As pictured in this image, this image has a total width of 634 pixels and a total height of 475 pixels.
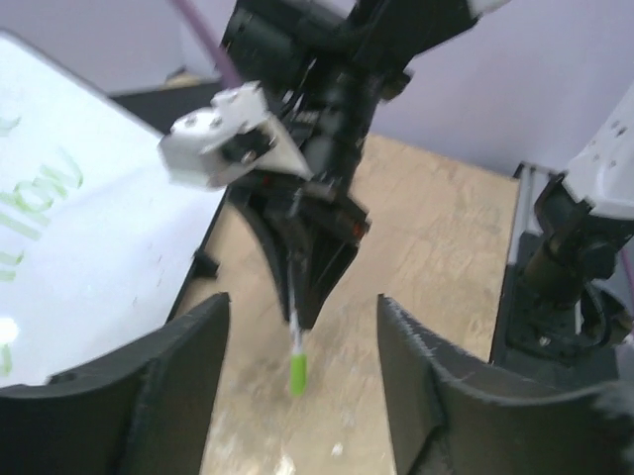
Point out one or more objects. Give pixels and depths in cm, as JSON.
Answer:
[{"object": "whiteboard", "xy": [79, 247], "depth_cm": 34.4}, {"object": "marker", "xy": [297, 371], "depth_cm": 31.7}]

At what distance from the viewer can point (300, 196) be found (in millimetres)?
229

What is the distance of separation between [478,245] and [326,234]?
32.2cm

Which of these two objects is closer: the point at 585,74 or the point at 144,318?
the point at 144,318

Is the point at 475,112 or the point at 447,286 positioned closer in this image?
the point at 447,286

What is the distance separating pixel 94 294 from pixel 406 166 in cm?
49.1

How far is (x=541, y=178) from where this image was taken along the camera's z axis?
0.655m

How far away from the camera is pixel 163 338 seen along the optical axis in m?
0.095

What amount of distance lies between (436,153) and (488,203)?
142 millimetres

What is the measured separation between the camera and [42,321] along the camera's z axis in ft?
0.979

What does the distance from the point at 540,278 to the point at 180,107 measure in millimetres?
548

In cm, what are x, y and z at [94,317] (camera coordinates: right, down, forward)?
(-19.4, 6.5, 32.4)

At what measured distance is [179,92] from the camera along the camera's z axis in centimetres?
61.9

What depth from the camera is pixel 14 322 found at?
0.941 feet

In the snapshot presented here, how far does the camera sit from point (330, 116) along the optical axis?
267mm

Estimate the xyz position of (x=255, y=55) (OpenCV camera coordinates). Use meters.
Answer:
(-0.045, -0.121, 0.252)

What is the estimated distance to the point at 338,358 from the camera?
386 mm

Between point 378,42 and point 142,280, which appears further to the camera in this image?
point 142,280
